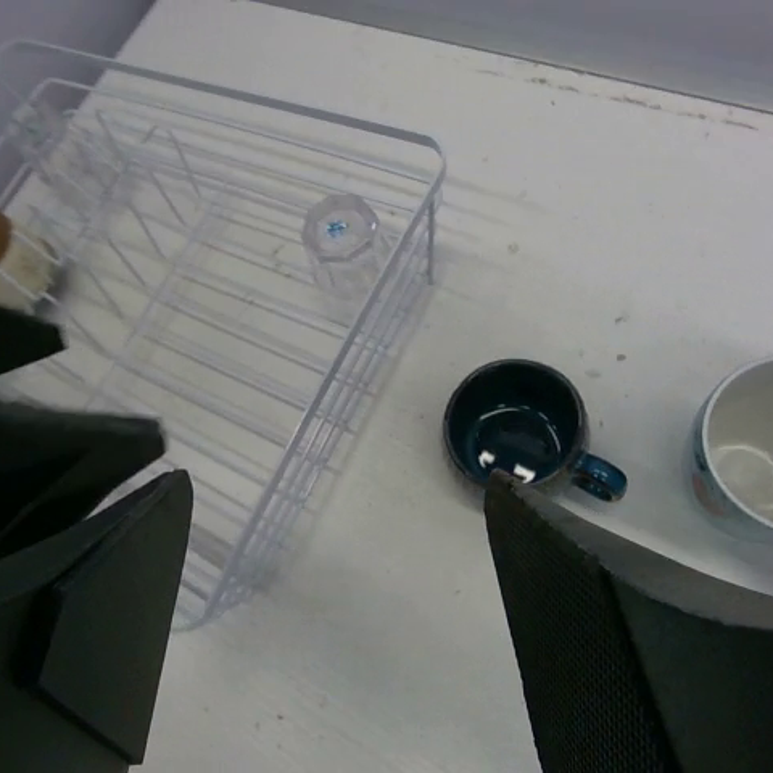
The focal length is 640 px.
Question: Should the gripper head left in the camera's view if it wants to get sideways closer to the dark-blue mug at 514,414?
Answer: no

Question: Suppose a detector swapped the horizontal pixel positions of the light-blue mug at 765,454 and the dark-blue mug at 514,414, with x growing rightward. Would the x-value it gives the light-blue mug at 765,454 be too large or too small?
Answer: too small

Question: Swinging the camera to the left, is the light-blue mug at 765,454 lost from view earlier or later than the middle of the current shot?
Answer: earlier

